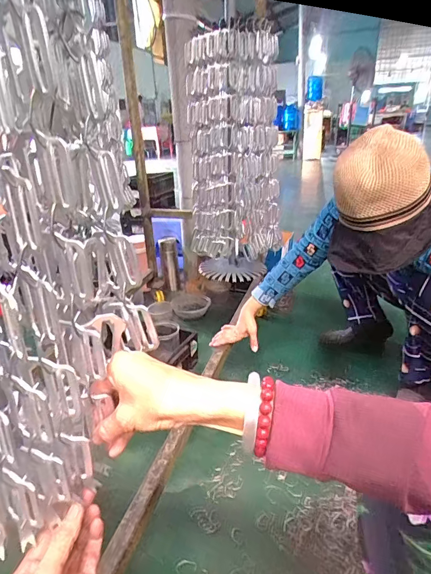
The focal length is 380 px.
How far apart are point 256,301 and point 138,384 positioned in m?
0.77

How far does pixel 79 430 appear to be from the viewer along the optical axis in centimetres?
33.8

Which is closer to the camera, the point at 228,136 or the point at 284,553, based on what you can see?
the point at 284,553

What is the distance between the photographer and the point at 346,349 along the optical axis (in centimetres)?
131.7

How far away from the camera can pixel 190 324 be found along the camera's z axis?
60.14 inches

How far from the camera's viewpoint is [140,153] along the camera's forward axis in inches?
55.09

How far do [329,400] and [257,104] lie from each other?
2.692 ft

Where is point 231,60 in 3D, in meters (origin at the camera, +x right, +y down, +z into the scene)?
(0.036, -0.508, 0.842)

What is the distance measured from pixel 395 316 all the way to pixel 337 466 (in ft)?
3.60

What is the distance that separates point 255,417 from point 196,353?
101.0cm

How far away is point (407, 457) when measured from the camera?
267mm

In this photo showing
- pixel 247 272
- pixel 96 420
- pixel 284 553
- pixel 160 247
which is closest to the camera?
pixel 96 420

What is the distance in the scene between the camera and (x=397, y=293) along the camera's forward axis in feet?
3.48

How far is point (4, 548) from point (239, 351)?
1005 millimetres

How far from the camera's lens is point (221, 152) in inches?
37.65

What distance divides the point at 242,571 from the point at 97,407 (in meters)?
0.55

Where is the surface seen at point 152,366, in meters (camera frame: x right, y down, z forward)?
(-0.052, 0.066, 0.312)

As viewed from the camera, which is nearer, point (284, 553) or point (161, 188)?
point (284, 553)

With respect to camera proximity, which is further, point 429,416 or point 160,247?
point 160,247

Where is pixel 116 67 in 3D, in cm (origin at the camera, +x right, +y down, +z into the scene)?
(-32.1, -71.6, 122.4)

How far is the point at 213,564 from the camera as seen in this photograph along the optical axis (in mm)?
685

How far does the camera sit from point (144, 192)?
1.51 m

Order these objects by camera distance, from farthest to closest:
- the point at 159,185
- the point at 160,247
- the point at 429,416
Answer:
1. the point at 159,185
2. the point at 160,247
3. the point at 429,416
